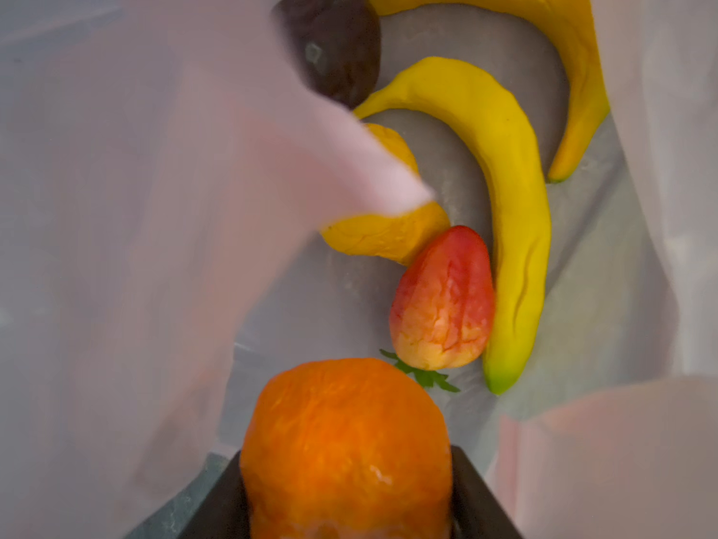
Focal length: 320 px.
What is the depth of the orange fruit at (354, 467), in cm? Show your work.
True size ~ 5.1 cm
Opposite edges: (240, 467), (451, 467)
Apparent size = 451 - 240 = 211 px
Distance = focal length * true size / apparent size = 320 * 5.1 / 211 = 7.7 cm
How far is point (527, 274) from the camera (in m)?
0.167
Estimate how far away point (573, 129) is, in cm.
16.7
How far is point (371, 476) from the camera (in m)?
0.070
